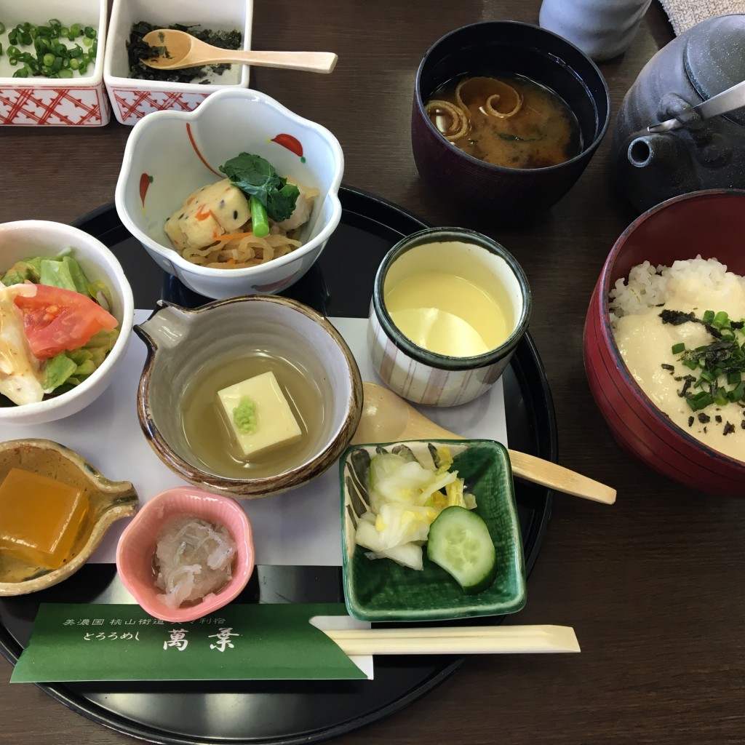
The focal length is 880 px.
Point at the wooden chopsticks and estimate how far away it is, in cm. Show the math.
Position in the image: (456, 641)
Edges: (327, 634), (577, 641)
Size in the image = √((577 − 327)² + (641 − 634)²) = 250 px
Real size ≈ 11.1 cm
Depth = focal length × real size ÷ size in the image = 880 × 11.1 ÷ 250 = 39.1 cm
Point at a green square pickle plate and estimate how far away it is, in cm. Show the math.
Position in the image: (434, 581)
Edges: (346, 605), (512, 484)
Size in the image = √((512 − 346)² + (605 − 484)²) = 205 px
Real size ≈ 9.2 cm
Depth = focal length × real size ÷ size in the image = 880 × 9.2 ÷ 205 = 39.5 cm
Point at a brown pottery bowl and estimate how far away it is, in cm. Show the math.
Position in the image: (239, 360)
Edges: (141, 377), (360, 402)
Size in the image = √((360 − 141)² + (402 − 377)²) = 220 px
Real size ≈ 10.4 cm
Depth = focal length × real size ÷ size in the image = 880 × 10.4 ÷ 220 = 41.6 cm
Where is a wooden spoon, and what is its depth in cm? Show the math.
Position in the image: (419, 427)
Edges: (363, 407), (613, 498)
Size in the image = √((613 − 363)² + (498 − 407)²) = 266 px
Real size ≈ 13.0 cm
Depth = focal length × real size ÷ size in the image = 880 × 13.0 ÷ 266 = 43.0 cm
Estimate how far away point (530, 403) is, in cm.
45.9
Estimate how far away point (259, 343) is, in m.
0.442
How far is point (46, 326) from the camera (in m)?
0.407
